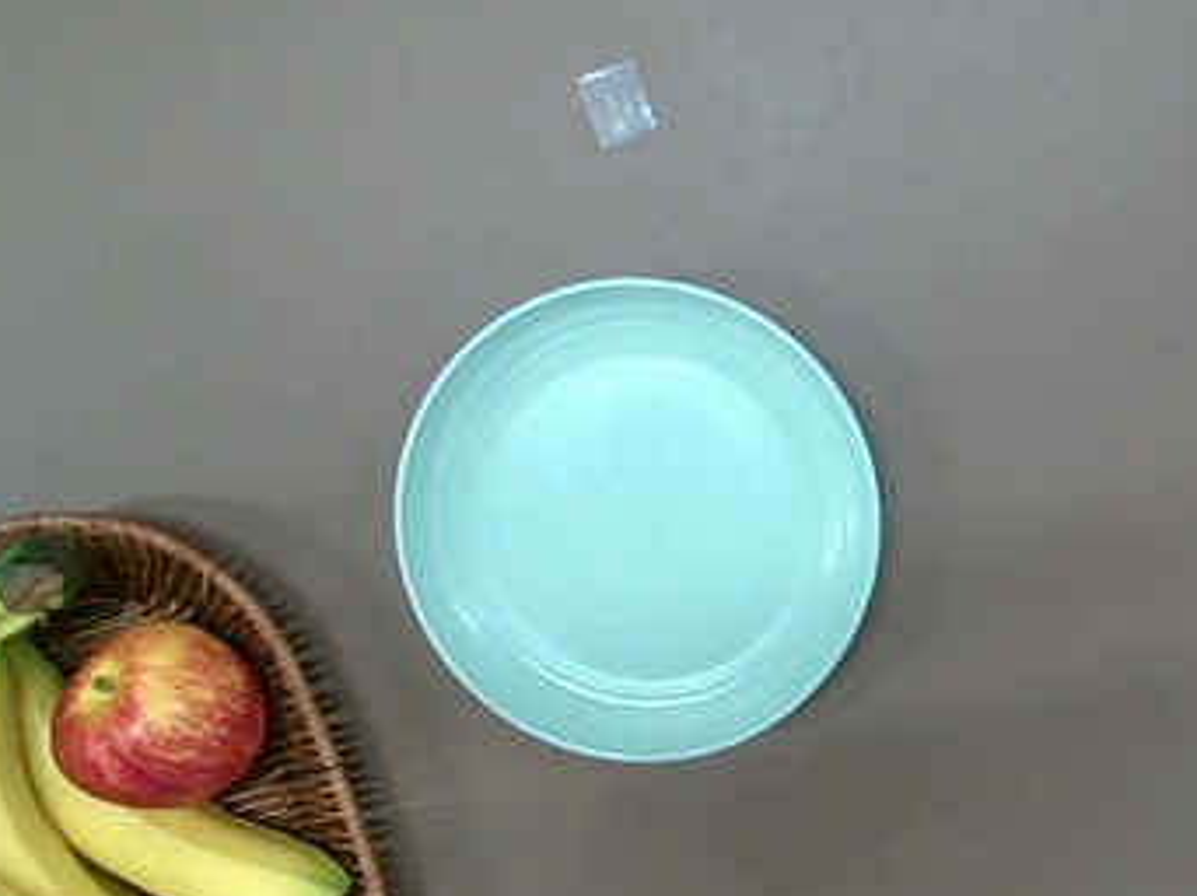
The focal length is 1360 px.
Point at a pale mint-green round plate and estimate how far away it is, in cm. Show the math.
Pixel: (638, 512)
Edges: (465, 346), (811, 692)
Apparent size = √((811 - 465)² + (692 - 346)²) = 489 px
Real size ≈ 19.9 cm
Depth = focal length × real size / apparent size = 1360 × 19.9 / 489 = 55.3 cm
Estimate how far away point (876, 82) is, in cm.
54.1
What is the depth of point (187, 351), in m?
0.573
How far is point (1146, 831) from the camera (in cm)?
58.5
